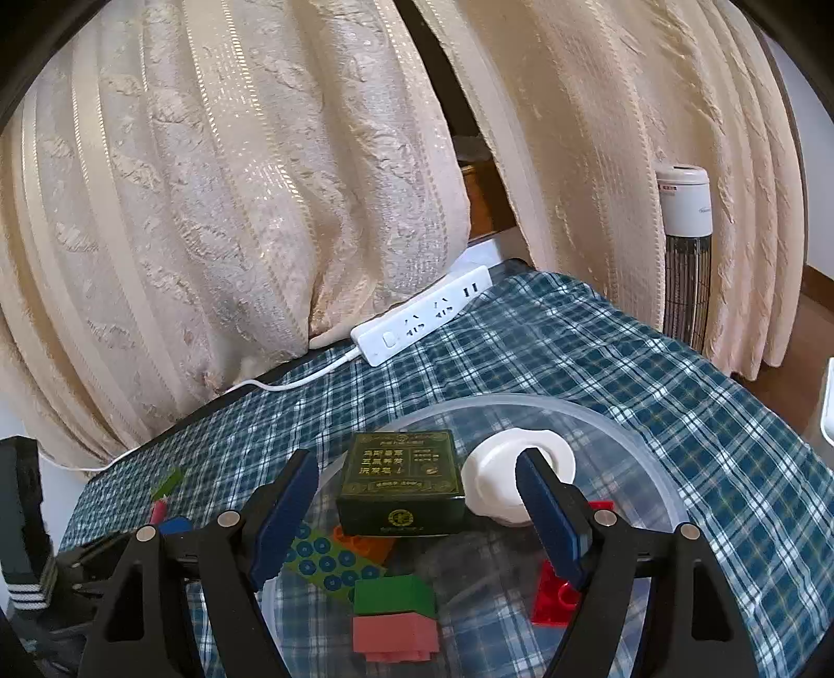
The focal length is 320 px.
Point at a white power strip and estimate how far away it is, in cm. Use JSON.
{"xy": [380, 337], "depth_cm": 35.8}
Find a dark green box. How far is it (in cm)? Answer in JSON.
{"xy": [401, 481], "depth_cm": 16.0}
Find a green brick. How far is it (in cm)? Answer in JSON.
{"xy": [386, 594], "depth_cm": 12.3}
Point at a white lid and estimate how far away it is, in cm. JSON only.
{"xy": [488, 474], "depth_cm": 17.2}
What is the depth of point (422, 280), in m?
0.35
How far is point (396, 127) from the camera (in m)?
0.24
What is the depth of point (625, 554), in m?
0.05
